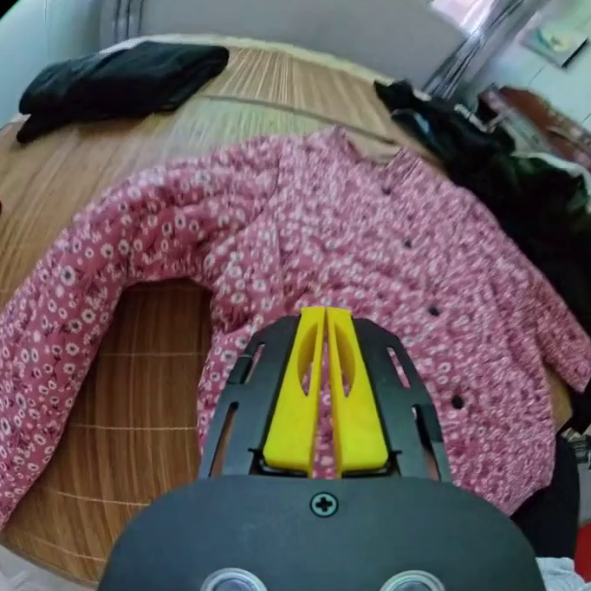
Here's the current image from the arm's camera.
depth offset the pink floral cotton jacket at (355, 255) relative to the woven bamboo mat at (130, 402): 3.6 inches
distance from camera to point (178, 378): 8.1 inches
more distant: point (120, 204) or point (113, 340): point (113, 340)
deeper of point (119, 252) and point (344, 236): point (344, 236)
point (480, 212) range from camera: 15.9 inches
